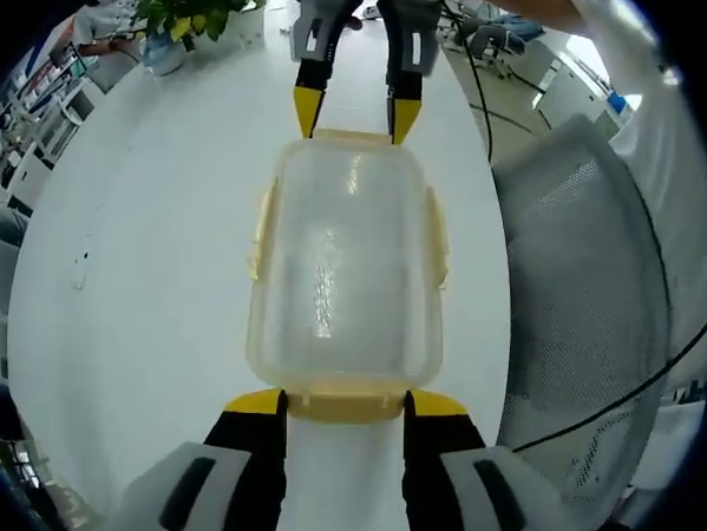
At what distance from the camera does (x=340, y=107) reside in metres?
0.31

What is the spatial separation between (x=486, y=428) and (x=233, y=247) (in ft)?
1.06

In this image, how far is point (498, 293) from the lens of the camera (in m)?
0.24

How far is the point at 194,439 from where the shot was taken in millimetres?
165

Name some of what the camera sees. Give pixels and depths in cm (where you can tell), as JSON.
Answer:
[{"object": "clear plastic container", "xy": [341, 267]}, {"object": "potted plant", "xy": [192, 7]}, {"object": "grey mesh chair", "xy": [575, 290]}, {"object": "yellow end latch", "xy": [344, 399], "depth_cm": 11.1}, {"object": "round white table", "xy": [128, 254]}]

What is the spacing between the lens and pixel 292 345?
0.16m

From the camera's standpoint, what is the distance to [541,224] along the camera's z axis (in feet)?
0.80

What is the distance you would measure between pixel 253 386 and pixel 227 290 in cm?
9.3

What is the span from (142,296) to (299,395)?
23.7 centimetres

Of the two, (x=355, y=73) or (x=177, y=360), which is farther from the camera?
(x=355, y=73)

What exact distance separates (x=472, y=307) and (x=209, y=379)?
267 millimetres

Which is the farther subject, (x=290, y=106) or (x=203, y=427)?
(x=290, y=106)

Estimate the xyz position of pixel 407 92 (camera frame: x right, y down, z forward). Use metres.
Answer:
(0.040, -0.125, 0.146)

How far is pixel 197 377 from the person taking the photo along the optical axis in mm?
188

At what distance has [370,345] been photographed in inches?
6.59

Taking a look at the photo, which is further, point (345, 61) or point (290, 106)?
point (345, 61)

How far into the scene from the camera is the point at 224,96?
0.32 metres

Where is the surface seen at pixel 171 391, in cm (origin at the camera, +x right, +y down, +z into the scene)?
(-18.4, 12.6, 17.9)
